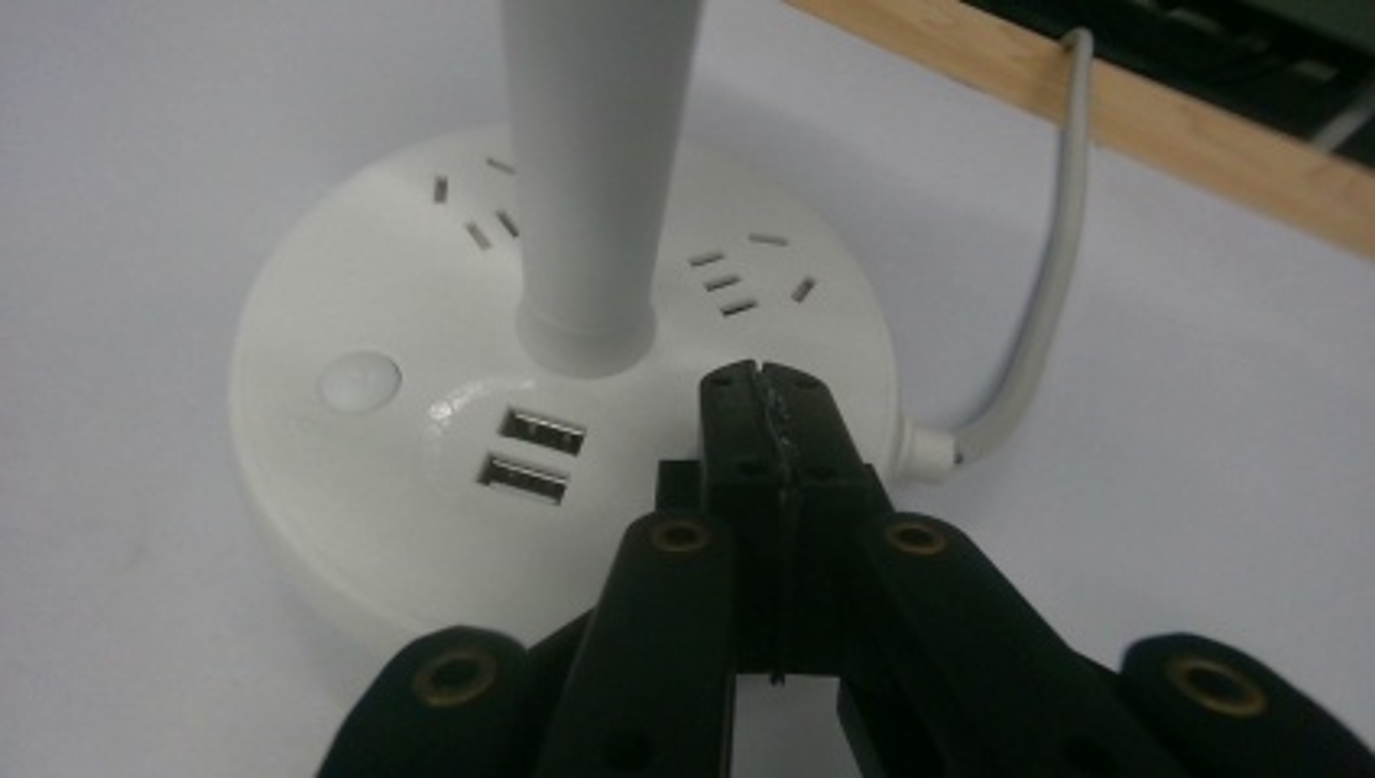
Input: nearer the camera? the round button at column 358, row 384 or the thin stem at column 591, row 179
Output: Looks like the thin stem.
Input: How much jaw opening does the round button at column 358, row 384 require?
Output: Around 1.3 cm, I'd say.
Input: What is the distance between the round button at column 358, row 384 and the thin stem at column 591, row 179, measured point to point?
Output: That's roughly 5.4 cm.
